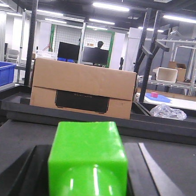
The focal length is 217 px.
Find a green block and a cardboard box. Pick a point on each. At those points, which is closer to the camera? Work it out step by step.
Green block: at (87, 158), depth: about 8.1 cm
Cardboard box: at (83, 86), depth: about 97.2 cm
Depths: 8.1 < 97.2
Closer to the camera: green block
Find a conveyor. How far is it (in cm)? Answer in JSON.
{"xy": [194, 168], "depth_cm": 77.4}
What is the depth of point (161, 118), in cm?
119.5
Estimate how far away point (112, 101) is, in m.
0.988
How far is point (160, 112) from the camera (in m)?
1.687
